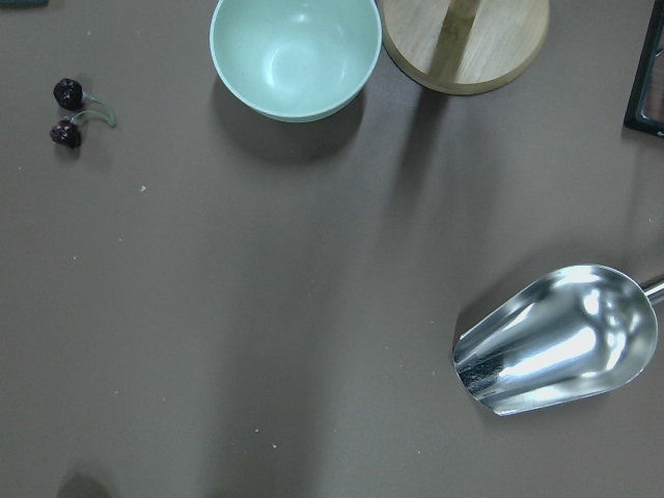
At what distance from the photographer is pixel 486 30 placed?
415 mm

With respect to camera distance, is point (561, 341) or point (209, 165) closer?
point (561, 341)

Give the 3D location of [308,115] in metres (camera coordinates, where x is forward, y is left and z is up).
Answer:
(0.365, 0.019, 0.100)

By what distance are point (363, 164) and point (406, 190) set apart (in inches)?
1.70

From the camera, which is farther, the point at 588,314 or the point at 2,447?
the point at 2,447

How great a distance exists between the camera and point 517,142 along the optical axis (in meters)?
0.415

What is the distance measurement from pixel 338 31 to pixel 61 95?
24.5 cm

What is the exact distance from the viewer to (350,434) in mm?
394

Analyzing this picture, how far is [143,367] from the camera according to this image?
1.329ft

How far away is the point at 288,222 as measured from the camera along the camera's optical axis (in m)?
0.414

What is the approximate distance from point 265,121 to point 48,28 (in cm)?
22.3

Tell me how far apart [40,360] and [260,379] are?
7.47 inches

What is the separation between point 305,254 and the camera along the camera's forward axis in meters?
0.411

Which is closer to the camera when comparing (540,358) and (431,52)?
(540,358)

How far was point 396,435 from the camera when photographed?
1.288 ft

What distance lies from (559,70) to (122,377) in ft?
1.512

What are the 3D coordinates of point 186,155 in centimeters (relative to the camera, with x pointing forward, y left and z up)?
(42.4, 13.0, 8.2)

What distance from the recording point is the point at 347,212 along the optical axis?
414 millimetres

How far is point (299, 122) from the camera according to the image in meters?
0.423

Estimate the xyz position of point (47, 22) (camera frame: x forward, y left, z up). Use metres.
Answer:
(0.441, 0.264, 0.208)

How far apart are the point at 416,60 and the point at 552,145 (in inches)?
5.45
